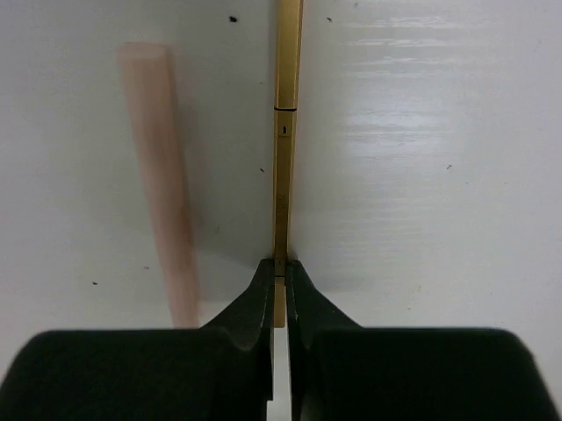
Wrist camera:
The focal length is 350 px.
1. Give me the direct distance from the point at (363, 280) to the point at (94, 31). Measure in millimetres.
135 millimetres.
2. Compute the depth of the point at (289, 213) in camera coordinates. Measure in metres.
0.128 metres.
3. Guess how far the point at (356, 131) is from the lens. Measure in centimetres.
11.1 centimetres.
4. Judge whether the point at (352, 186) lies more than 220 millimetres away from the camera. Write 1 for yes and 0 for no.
0
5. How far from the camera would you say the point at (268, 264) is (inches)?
5.2 inches.
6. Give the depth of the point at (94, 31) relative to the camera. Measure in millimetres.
91 millimetres.
